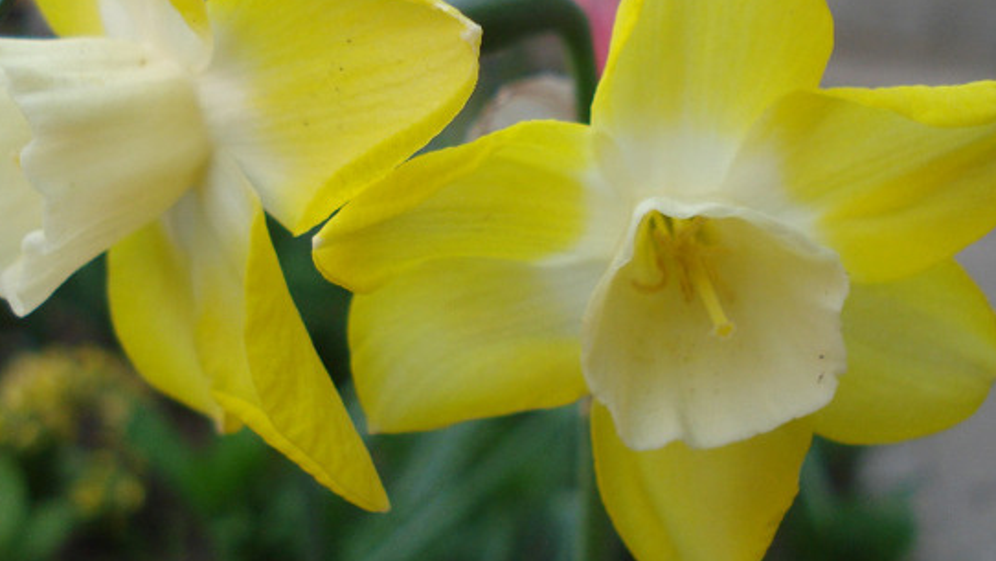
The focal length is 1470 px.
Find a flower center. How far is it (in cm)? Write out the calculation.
Pixel: (713, 326)
Edge pixels: (585, 374), (846, 276)
Size in pixels = sqrt((846 - 585)^2 + (374 - 276)^2) = 279 px
Real size: about 2.5 cm
Depth = focal length * real size / size in pixels = 1470 * 2.5 / 279 = 13.2 cm
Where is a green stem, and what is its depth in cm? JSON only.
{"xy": [588, 560], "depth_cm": 15.2}
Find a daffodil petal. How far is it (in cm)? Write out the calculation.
Pixel: (234, 333)
Edge pixels: (157, 227), (373, 510)
Size in pixels = sqrt((373 - 157)^2 + (510 - 227)^2) = 356 px
Real size: about 3.2 cm
Depth = focal length * real size / size in pixels = 1470 * 3.2 / 356 = 13.2 cm
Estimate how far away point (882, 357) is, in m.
0.135
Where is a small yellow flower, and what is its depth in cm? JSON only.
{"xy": [702, 247], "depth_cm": 13.8}
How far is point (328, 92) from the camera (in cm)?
12.3
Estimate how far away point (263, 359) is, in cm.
11.7
